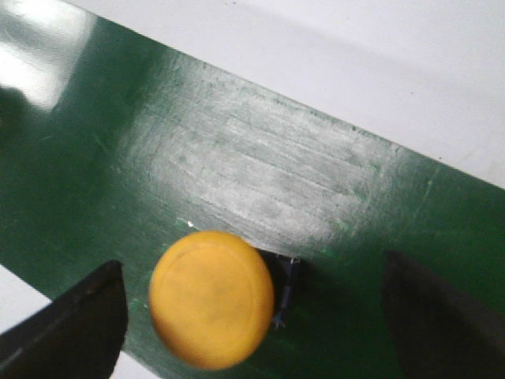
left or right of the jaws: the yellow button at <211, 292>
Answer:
left
